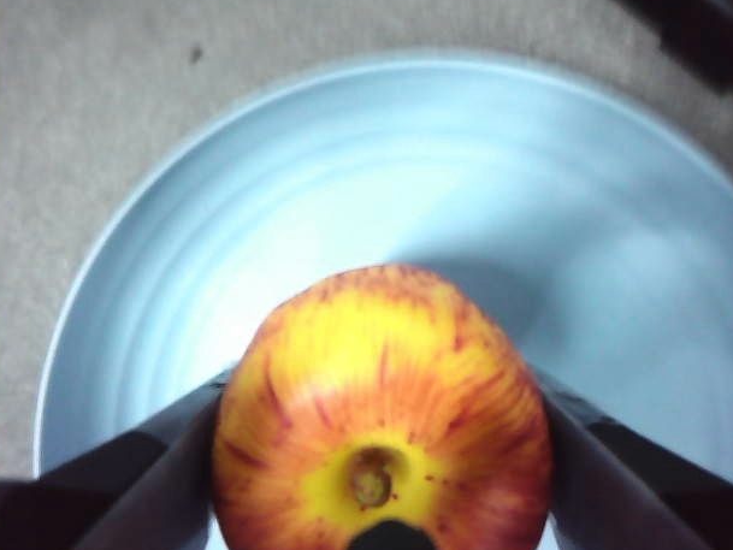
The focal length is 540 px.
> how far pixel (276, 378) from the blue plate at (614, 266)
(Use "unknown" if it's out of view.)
101 mm.
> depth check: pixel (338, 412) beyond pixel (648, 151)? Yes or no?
No.
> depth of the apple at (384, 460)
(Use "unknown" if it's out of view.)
90 mm.
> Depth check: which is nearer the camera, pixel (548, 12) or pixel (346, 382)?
Pixel (346, 382).
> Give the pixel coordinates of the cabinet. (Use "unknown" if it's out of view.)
unknown
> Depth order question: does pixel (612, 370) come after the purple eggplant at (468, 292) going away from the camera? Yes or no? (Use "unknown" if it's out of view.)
unknown
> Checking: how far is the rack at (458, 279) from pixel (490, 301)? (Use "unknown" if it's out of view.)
unknown
